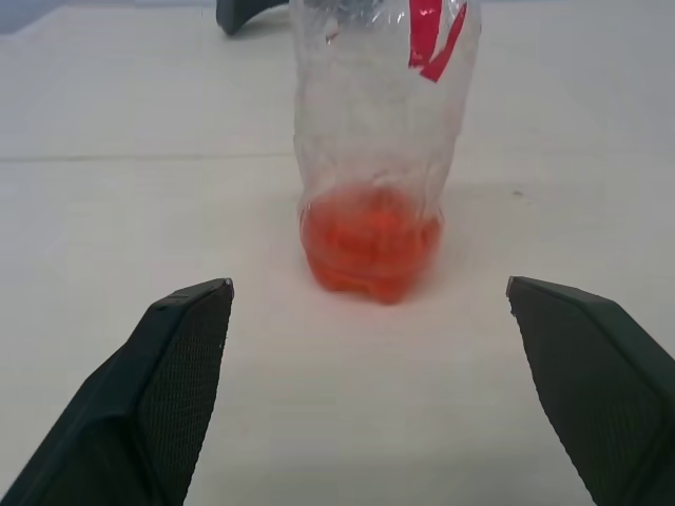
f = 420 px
Prompt: What's the camera's distance to the torn red label located at (432, 35)?
[A] 388 millimeters
[B] 61 millimeters
[C] 113 millimeters
[D] 210 millimeters
Response: [C] 113 millimeters

Prompt: farther from camera: the spot at (354, 118) or the spot at (369, 343)?
[A] the spot at (369, 343)
[B] the spot at (354, 118)
Response: [A] the spot at (369, 343)

Prompt: Depth-wise, the spot at (305, 140) or the spot at (148, 378): which comes first?
[A] the spot at (305, 140)
[B] the spot at (148, 378)
Response: [B] the spot at (148, 378)

Prompt: Give me the range from the camera to the spot at (544, 313).
[A] 86 millimeters
[B] 154 millimeters
Response: [A] 86 millimeters

Prompt: Tell me the distance between the camera and the spot at (372, 317).
[A] 172 millimeters
[B] 96 millimeters
[C] 307 millimeters
[D] 547 millimeters
Response: [A] 172 millimeters

Prompt: need distance the torn red label located at (432, 35) to the spot at (354, 118)
[A] 93 millimeters
[B] 55 millimeters
[C] 33 millimeters
Response: [C] 33 millimeters

Prompt: What's the depth to the spot at (528, 193)?
[A] 359 millimeters
[B] 146 millimeters
[C] 229 millimeters
Response: [C] 229 millimeters

